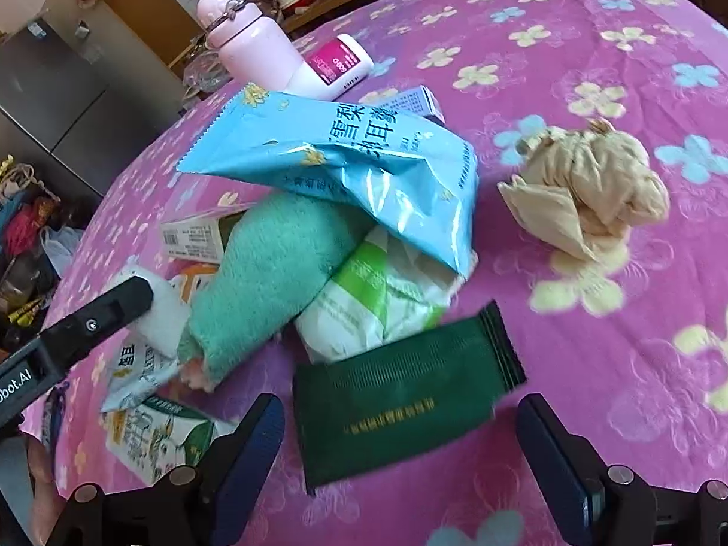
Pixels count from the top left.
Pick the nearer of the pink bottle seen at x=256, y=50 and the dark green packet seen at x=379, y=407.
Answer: dark green packet
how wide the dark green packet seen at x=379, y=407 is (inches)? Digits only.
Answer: 1.5
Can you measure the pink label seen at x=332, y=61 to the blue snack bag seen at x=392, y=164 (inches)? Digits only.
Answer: 8.8
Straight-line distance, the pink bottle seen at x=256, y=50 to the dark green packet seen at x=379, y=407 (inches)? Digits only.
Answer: 13.3
